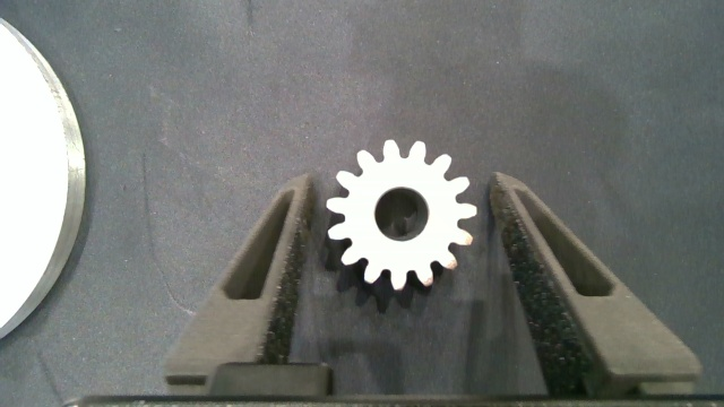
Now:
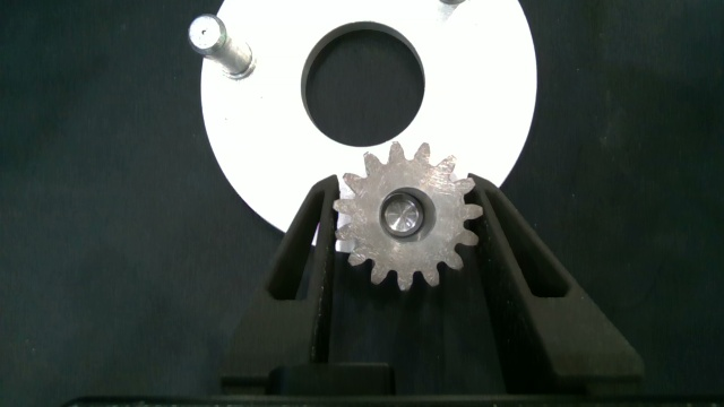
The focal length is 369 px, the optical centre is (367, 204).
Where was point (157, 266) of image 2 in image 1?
out of view
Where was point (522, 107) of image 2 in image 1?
[48, 141]
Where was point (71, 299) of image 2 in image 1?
out of view
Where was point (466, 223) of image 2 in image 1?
on the gripper
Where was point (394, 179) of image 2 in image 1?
moved
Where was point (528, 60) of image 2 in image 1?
[35, 88]
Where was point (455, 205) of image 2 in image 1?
moved
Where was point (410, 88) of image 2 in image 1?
out of view
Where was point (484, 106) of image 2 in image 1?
[6, 154]
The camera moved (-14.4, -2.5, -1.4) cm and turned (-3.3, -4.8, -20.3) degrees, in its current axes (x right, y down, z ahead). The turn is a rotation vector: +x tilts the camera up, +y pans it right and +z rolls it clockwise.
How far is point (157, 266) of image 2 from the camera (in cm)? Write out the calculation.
Match in image 1: out of view, so can't triangulate
Estimated depth ~ 16.7 cm
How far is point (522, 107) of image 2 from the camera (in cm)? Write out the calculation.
Match in image 1: (48, 141)
Lens distortion: small
Without the rotation = (48, 141) rotated by (3.3, 4.8, 20.3) degrees = (135, 26)
Shift in x = 135 - 522 = -387 px
Pixels from centre = 135 - 367 = -232 px
Depth = (focal length * move right - pixels from centre * move ahead) / shift = (369 * (-14.4) - (-232) * (-1.4)) / (-387) = (-5313.6 - 324.8) / (-387) = -5638.4 / (-387) = 14.6 cm
